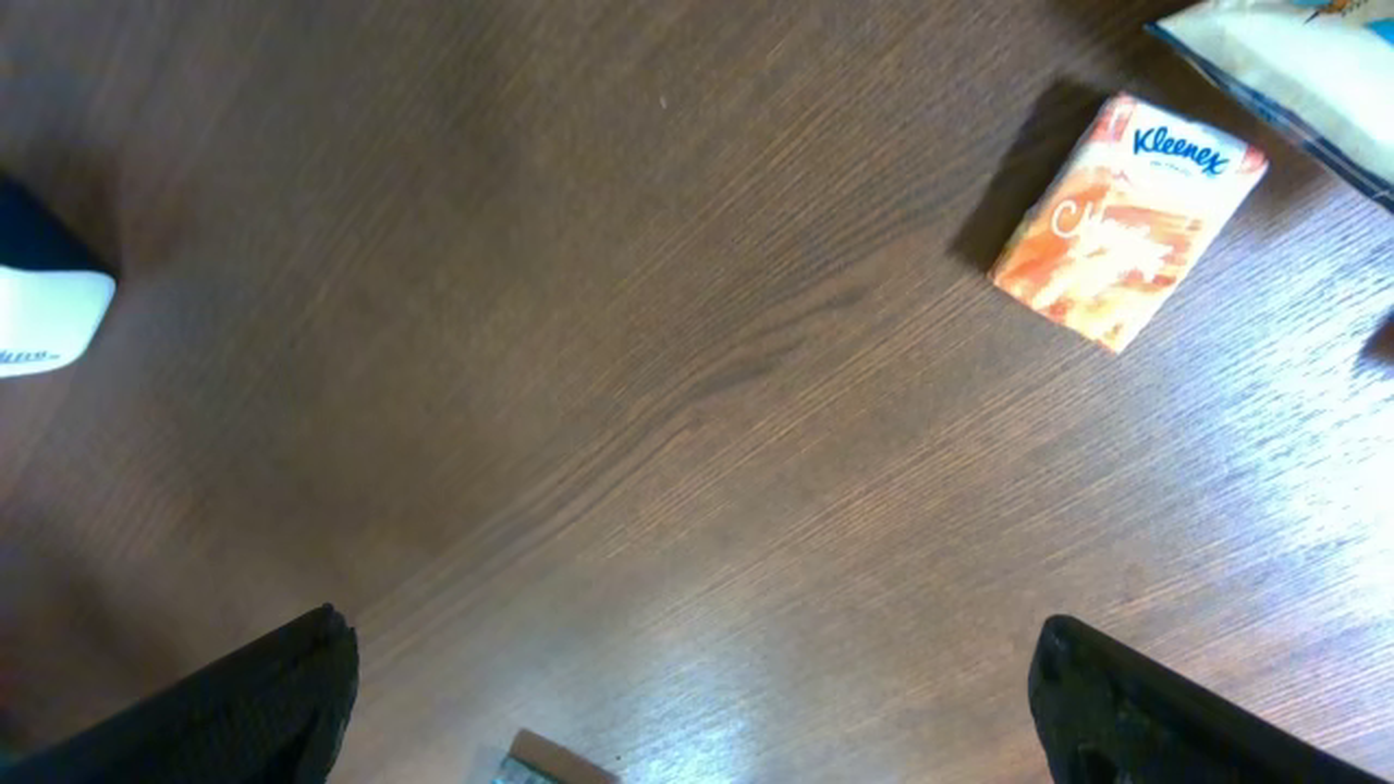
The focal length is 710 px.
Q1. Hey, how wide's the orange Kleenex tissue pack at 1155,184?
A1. Around 2.1 inches.

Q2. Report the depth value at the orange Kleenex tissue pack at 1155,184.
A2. Around 9.2 inches.

